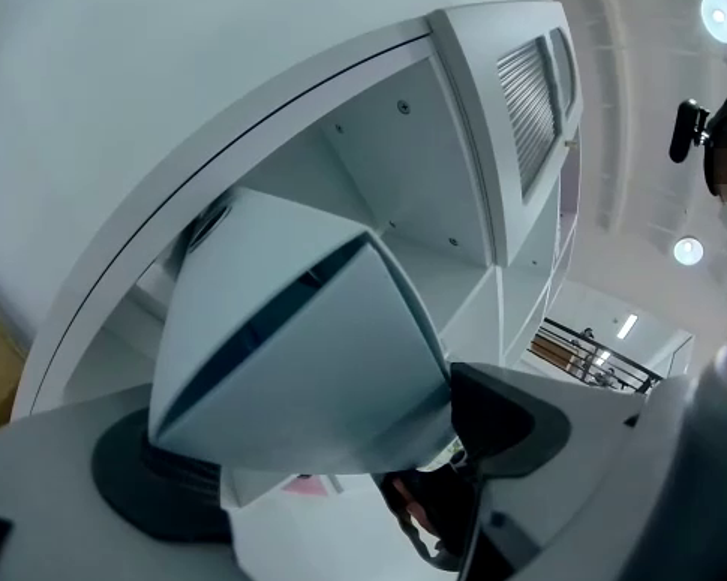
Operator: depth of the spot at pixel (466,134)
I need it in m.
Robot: The camera is 0.182 metres from the spot at pixel (466,134).
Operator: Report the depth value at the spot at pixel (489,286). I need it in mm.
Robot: Approximately 370 millimetres.
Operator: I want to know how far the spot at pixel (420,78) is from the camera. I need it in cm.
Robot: Roughly 14.7 centimetres from the viewpoint.
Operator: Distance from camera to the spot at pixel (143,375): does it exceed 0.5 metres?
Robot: nope
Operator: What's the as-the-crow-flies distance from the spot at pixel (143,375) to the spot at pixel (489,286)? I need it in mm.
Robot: approx 586 millimetres
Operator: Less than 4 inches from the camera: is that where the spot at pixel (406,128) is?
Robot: nope
